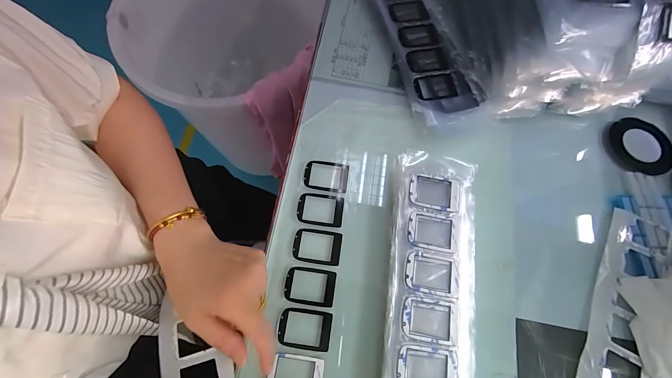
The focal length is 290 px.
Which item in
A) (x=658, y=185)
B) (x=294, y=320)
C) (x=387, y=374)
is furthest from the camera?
(x=658, y=185)

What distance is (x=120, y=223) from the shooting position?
235mm

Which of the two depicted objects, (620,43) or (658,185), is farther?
(658,185)

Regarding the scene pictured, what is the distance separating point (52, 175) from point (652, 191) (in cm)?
60.6

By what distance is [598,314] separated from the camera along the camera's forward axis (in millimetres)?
306

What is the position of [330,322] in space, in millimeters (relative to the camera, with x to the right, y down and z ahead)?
(-5, 134, 290)

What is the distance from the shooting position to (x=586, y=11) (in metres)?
0.282

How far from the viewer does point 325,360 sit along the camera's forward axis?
28.0cm

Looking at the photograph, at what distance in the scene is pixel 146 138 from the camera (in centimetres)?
31.6

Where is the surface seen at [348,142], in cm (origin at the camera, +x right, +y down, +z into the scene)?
(1.5, -5.7, 35.4)

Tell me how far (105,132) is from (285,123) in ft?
1.186

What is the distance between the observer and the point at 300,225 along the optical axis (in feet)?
1.050

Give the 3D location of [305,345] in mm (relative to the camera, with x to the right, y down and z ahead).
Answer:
(-30, 153, 283)

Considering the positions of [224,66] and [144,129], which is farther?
[224,66]

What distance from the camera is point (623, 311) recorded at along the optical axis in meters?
0.311

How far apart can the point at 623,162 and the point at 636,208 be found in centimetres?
6.4

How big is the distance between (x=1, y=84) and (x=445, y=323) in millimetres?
371

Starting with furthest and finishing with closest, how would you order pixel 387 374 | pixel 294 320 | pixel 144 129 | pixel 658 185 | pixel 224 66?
pixel 224 66 > pixel 658 185 > pixel 144 129 > pixel 294 320 > pixel 387 374

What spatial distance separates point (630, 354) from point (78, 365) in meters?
0.506

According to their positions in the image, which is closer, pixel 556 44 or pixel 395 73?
pixel 556 44

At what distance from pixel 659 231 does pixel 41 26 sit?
0.657m

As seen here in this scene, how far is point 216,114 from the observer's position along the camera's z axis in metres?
0.624

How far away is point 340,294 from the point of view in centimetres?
29.9
